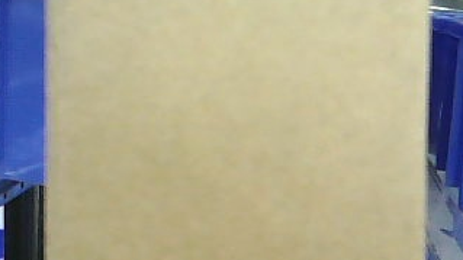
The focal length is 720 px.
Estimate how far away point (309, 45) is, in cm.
8.4
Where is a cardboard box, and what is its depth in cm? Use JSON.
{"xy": [237, 130], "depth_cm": 8.5}
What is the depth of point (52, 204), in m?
0.086
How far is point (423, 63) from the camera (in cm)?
8.4
